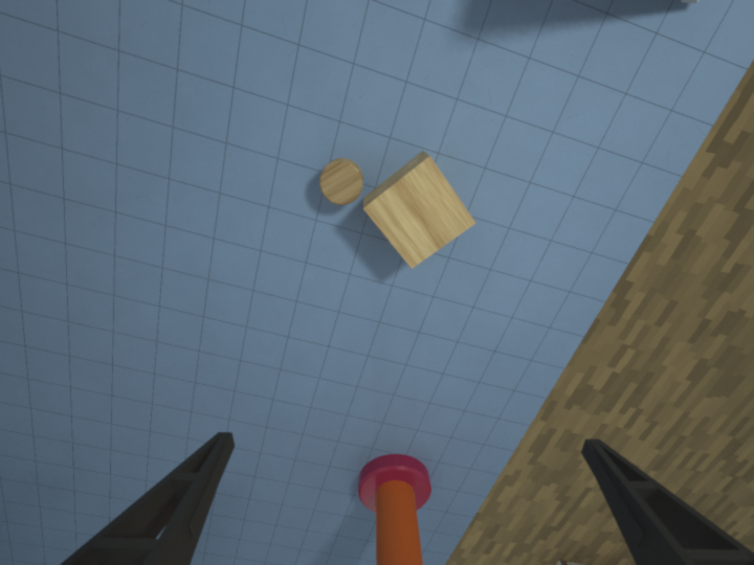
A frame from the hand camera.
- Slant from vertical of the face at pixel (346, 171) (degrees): 89 degrees
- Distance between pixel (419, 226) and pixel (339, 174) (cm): 8 centimetres
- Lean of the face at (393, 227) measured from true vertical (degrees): 90 degrees
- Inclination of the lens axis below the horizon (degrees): 66 degrees
